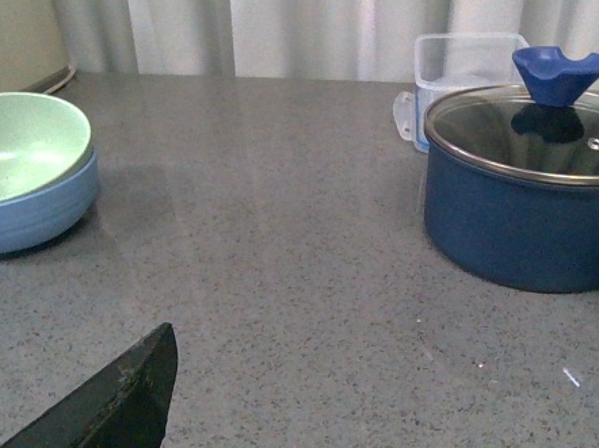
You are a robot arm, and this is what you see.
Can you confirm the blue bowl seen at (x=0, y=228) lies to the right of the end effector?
Nope.
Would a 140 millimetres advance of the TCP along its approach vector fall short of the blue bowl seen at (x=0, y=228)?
Yep.
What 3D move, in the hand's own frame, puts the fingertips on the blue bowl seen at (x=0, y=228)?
238 millimetres to the left, 114 millimetres down, 227 millimetres forward.
